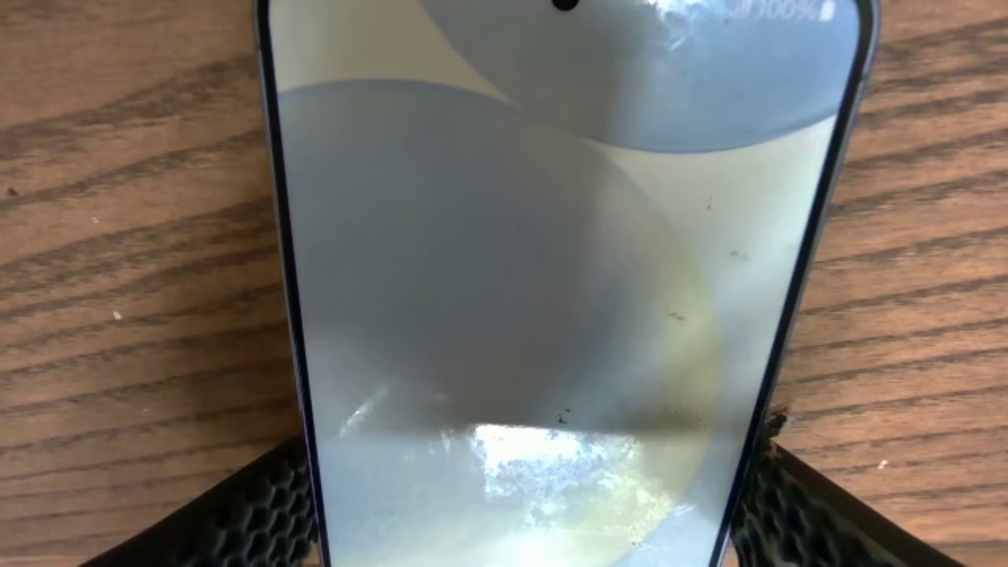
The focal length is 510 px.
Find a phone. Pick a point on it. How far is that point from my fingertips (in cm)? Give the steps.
Where the fingertips would meet: at (500, 465), depth ≈ 9.5 cm
Phone: at (558, 159), depth ≈ 6.6 cm
Ahead = object depth − fingertip depth = 6.6 − 9.5 = -2.9 cm
Right of the fingertips ≈ 0.8 cm
Down from the fingertips ≈ -5.0 cm
Total distance = √(ahead² + right² + down²) = √((-2.9)² + 0.8² + (-5.0)²) = 5.8 cm
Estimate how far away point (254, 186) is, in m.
0.079
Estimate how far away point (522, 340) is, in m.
0.076
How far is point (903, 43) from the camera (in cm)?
7.0
